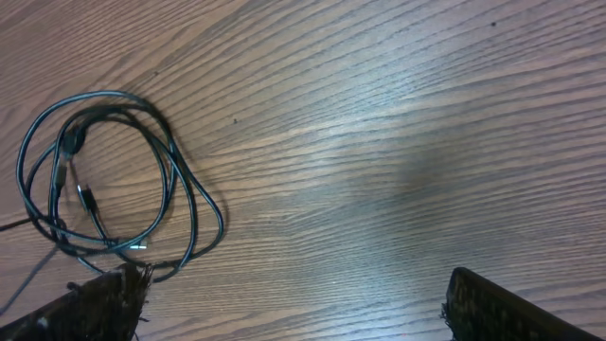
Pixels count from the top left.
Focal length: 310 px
the spot at pixel column 521, row 102 camera distance: 21.6 cm
camera range to the spot at pixel column 403, row 258: 25.6 cm
the spot at pixel column 269, row 191 vs the spot at pixel column 556, row 320 closest: The spot at pixel column 556, row 320
the spot at pixel column 521, row 102 ↔ the spot at pixel column 289, row 26 distance: 18.6 cm
the spot at pixel column 289, row 26 distance from lens: 25.7 cm
lens-to-spot at pixel column 358, row 172 distance: 25.7 cm
range to the spot at pixel column 244, row 161: 28.7 cm
true distance the spot at pixel column 556, row 320 to the spot at pixel column 358, row 172: 19.7 cm
